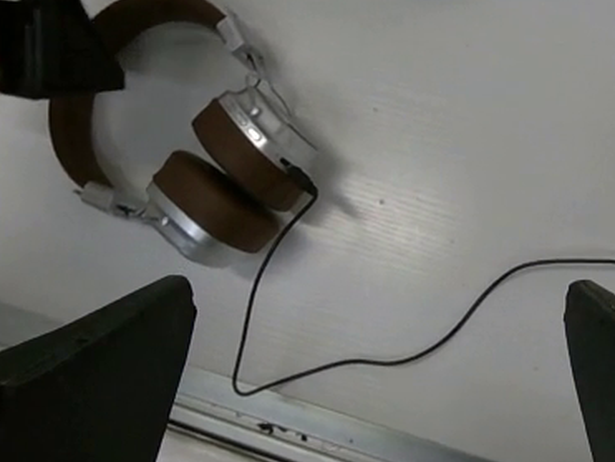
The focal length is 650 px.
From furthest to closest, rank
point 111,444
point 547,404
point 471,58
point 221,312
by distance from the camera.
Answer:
point 221,312 → point 471,58 → point 547,404 → point 111,444

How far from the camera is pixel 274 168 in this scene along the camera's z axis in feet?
1.25

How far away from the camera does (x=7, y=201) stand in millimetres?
511

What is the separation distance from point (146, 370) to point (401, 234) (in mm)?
301

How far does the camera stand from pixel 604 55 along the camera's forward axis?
38.7cm

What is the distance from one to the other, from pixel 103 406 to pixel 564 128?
35.1cm

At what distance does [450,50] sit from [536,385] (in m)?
0.22

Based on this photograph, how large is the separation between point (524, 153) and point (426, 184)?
65 millimetres

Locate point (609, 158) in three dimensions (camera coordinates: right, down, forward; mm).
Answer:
(186, -45, 379)

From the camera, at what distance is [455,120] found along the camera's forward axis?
0.41 metres

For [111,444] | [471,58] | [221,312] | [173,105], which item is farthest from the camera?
[173,105]

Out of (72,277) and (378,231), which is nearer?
(378,231)

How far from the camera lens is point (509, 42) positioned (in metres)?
0.41

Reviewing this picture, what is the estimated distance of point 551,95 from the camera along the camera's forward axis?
1.295ft

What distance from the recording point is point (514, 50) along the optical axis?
15.96 inches

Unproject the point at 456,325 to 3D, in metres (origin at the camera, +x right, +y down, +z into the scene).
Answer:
(0.092, 0.058, 0.397)

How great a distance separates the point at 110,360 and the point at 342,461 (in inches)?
12.95

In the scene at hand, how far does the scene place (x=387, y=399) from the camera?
1.334 ft

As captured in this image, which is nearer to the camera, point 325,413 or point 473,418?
point 473,418

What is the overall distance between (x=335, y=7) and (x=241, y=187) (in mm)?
153

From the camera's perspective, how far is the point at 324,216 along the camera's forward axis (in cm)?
43.3

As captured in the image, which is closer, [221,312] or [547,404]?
[547,404]

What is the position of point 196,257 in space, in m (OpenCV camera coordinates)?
(-0.064, 0.015, 0.395)
